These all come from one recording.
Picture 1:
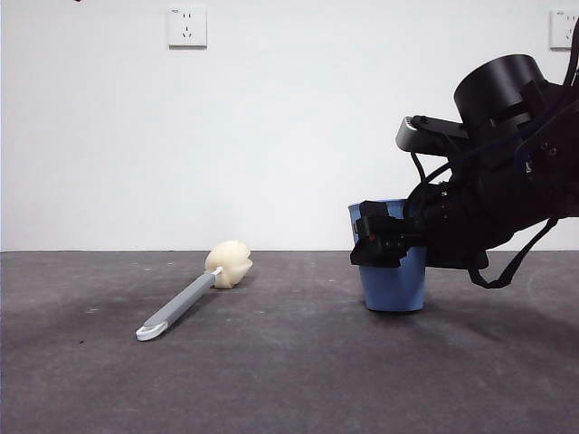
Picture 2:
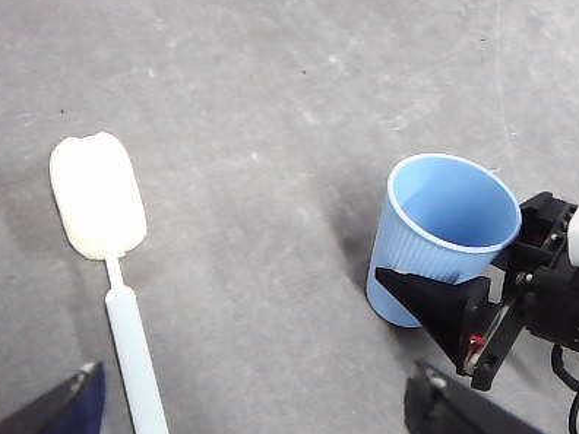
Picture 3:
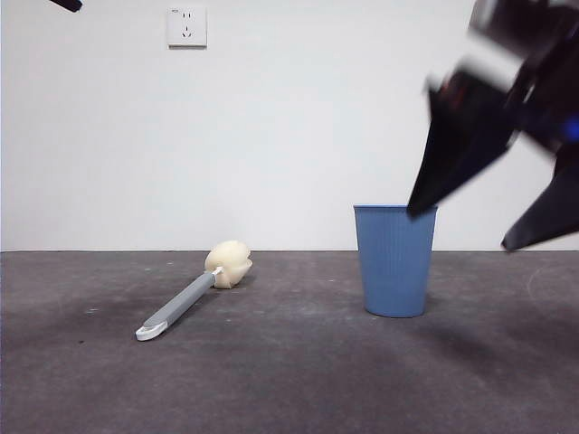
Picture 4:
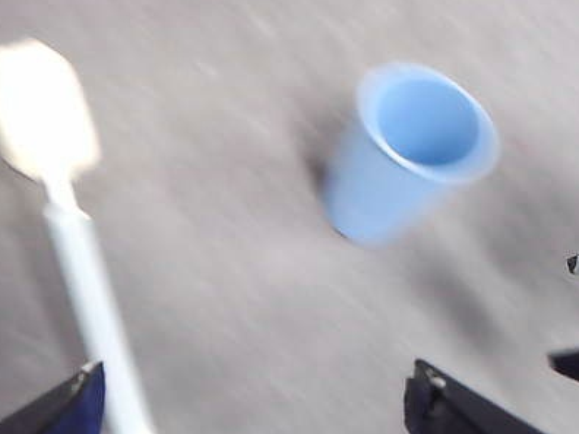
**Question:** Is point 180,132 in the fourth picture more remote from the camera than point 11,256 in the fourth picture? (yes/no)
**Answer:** yes

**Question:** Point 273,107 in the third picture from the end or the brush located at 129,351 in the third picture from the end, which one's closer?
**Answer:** the brush located at 129,351 in the third picture from the end

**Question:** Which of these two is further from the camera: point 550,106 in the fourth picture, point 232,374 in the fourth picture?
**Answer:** point 550,106 in the fourth picture

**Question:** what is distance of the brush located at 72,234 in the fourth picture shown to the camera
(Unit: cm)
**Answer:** 39.6 cm

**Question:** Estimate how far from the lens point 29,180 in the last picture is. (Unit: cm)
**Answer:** 43.7 cm

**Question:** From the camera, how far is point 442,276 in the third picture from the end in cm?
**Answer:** 42.1 cm

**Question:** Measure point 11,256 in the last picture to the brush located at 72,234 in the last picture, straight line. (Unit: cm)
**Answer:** 4.4 cm

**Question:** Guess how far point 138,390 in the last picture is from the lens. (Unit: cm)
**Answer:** 38.3 cm

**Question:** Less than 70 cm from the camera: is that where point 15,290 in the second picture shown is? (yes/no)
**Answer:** yes

